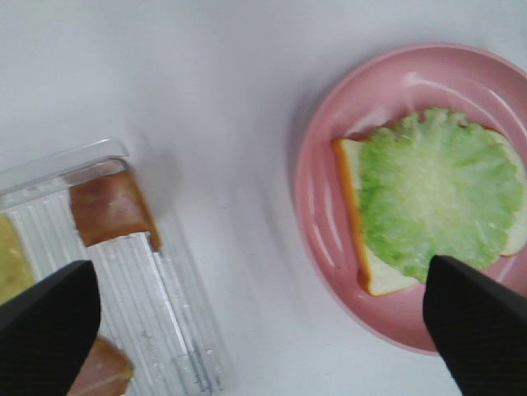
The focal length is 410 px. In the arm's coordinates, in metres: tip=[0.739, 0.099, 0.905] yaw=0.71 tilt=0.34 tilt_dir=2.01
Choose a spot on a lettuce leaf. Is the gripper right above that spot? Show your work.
Lettuce leaf: pixel (436, 207)
Where the gripper would land: (234, 214)
Gap right in the image ≈ 0.138 m
Gap up in the image ≈ 0.009 m
Image right, in the arm's axes = (cos(yaw), sin(yaw)) = (cos(0.71), sin(0.71)) = (0.758, 0.652)
Image up, in the arm's axes = (-sin(yaw), cos(yaw)) = (-0.652, 0.758)
Move = gap right × image right + gap up × image up = 0.138 × (0.758, 0.652) + 0.009 × (-0.652, 0.758) = (0.099, 0.097) m
Goal = tip + move = (0.739, 0.099) + (0.099, 0.097) = (0.838, 0.196) m
Distance to move = √(0.099² + 0.097²) = 0.139 m
Lined up (within 0.02 m)? 0.139 ≥ 0.02, so no
